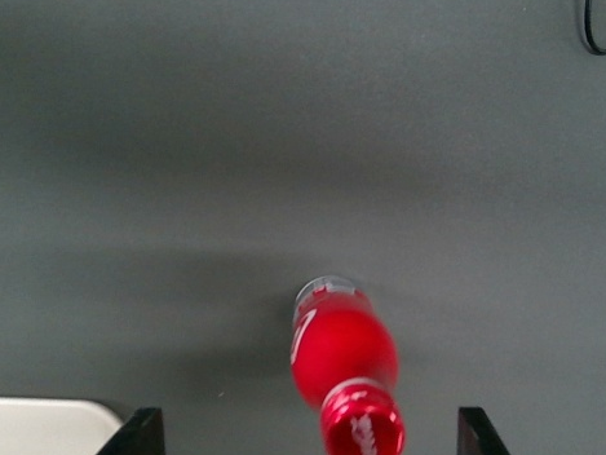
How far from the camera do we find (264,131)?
13.20 inches

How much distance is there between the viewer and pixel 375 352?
20.5 cm

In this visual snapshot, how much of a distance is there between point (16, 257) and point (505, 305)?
335 millimetres

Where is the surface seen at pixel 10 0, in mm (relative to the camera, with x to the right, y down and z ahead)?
(-182, -142, 327)

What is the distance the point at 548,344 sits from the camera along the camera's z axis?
1.146 feet

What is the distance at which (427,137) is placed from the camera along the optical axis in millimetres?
338

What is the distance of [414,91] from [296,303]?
0.539 ft

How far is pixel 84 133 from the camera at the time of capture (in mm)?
332

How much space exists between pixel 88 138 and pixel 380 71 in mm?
196

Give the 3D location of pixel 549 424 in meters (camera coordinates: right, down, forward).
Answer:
(0.184, 0.147, 0.353)

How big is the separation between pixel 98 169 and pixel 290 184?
0.124 metres

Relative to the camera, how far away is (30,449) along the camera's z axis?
341 millimetres

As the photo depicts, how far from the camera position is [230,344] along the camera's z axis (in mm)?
343

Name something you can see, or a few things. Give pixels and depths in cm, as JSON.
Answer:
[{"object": "bottle", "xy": [344, 371], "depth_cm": 19.3}, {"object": "tray", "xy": [9, 438], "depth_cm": 34.1}]

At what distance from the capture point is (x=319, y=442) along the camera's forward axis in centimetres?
34.9
